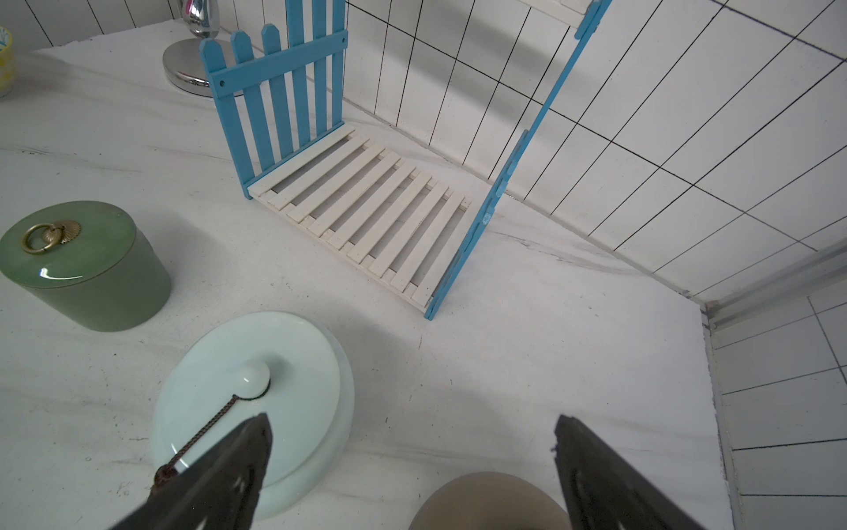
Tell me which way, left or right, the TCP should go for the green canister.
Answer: left
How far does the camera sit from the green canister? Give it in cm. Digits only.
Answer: 22.6
